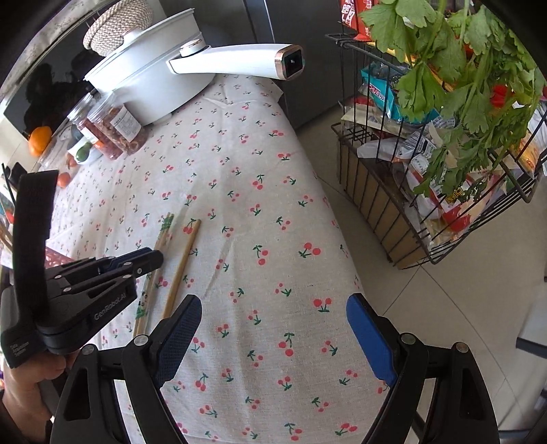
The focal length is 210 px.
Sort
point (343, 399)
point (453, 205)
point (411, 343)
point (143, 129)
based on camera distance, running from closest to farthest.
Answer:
point (411, 343), point (343, 399), point (453, 205), point (143, 129)

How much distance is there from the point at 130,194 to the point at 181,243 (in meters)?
0.142

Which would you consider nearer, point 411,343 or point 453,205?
point 411,343

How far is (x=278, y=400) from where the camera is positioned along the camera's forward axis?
129 millimetres

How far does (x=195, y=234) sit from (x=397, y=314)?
46.3cm

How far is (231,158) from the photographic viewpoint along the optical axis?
23.0 centimetres

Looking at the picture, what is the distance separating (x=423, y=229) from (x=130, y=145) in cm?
48.6

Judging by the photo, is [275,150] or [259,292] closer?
[259,292]

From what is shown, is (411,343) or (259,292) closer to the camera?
(411,343)

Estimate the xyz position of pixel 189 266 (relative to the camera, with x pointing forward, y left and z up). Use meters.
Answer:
(0.191, 0.082, -0.025)

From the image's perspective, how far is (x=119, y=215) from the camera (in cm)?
24.1

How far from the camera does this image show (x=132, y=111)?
0.245 m

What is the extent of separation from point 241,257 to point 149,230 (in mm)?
127

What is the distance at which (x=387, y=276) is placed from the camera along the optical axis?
0.448 meters

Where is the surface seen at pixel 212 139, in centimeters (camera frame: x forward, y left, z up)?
(25.1, 8.4, 13.5)

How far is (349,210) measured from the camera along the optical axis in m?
0.514

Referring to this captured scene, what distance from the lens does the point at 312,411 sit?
0.120 metres

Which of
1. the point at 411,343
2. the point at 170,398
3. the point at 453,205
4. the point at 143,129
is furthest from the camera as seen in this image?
the point at 143,129

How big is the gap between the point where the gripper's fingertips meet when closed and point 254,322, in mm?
45

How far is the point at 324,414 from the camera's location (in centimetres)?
11.7

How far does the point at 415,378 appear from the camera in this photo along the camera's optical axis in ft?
0.154

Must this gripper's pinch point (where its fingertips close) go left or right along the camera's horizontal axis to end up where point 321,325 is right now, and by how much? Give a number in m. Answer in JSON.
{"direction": "right", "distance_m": 0.034}

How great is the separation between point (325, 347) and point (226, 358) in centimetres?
7.9

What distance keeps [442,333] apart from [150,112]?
79.3cm

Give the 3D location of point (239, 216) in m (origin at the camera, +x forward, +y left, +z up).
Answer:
(0.198, 0.034, 0.023)

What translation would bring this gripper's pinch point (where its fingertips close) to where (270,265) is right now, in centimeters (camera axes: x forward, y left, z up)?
(4.4, 0.5, 1.6)

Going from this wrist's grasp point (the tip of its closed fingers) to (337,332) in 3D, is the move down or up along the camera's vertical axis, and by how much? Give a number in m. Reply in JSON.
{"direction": "down", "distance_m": 0.033}
